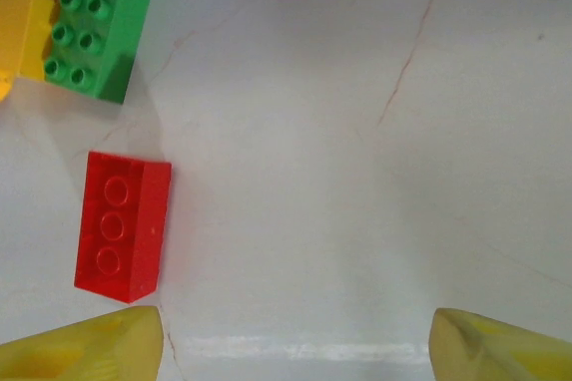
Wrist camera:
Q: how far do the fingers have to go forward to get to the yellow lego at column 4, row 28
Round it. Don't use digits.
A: Twelve centimetres
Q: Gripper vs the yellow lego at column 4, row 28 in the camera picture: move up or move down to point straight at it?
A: Up
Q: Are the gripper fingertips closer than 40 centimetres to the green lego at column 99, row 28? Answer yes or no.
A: Yes
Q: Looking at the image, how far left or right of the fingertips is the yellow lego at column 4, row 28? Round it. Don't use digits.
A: Left by thirteen centimetres
